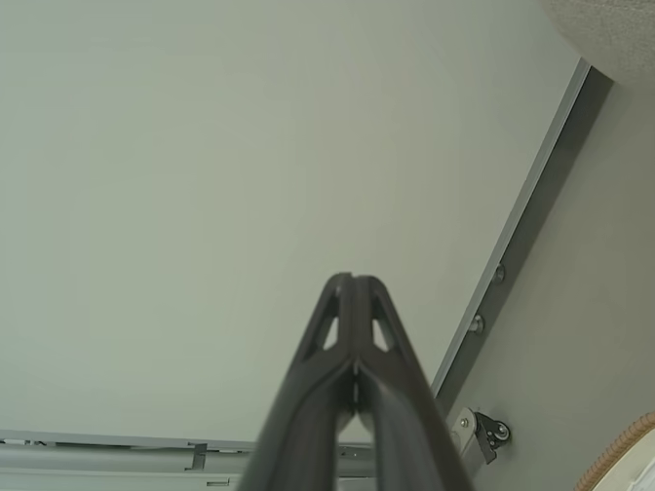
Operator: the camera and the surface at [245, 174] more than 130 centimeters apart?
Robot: no
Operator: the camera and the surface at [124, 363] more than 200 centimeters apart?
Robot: no
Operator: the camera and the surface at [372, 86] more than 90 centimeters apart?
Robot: no
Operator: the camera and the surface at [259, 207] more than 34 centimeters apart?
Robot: yes
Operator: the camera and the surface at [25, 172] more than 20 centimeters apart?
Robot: yes
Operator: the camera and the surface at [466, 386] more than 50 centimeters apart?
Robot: yes
